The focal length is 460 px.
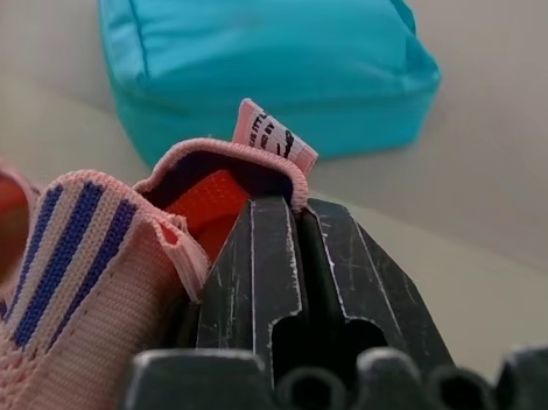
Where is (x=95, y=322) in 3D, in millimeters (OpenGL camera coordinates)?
(-28, -19, -72)

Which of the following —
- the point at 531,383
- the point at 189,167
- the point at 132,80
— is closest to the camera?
the point at 531,383

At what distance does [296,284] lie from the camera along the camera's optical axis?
0.07 m

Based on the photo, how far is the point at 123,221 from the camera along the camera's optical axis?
0.07 metres

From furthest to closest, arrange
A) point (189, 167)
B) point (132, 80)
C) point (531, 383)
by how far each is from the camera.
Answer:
point (132, 80)
point (189, 167)
point (531, 383)

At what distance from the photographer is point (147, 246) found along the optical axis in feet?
0.24

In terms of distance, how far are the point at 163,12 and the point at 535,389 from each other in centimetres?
22.1

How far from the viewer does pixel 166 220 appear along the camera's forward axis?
7.7cm

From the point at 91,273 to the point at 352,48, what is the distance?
210 mm

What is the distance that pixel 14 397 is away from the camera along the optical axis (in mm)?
69

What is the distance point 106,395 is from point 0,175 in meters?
0.14

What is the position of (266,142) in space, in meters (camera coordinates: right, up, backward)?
(-0.002, 0.015, -0.108)

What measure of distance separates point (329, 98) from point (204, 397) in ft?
0.65

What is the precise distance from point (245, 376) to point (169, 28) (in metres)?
0.20

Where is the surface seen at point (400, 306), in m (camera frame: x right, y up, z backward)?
(0.017, -0.014, -0.065)

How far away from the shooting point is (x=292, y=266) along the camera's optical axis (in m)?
0.07

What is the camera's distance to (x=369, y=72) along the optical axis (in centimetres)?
24.5

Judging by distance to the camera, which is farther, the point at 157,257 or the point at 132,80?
the point at 132,80

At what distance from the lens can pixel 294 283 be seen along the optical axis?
0.07m

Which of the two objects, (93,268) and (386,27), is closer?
(93,268)

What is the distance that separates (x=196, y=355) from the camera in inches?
2.49

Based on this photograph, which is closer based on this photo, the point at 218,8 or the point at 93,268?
the point at 93,268
